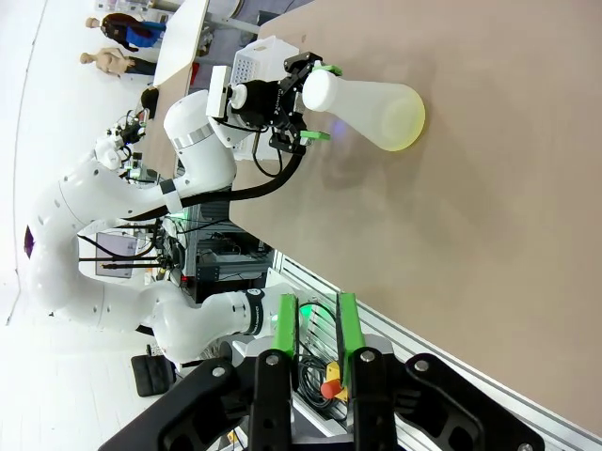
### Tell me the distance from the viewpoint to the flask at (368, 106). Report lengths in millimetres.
402 mm

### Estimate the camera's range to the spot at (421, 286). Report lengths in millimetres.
458 mm

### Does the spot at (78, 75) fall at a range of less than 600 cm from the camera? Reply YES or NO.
YES

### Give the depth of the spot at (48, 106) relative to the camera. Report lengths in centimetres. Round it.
342 cm

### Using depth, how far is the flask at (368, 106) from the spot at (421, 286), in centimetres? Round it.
25 cm

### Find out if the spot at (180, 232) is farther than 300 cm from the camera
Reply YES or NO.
NO

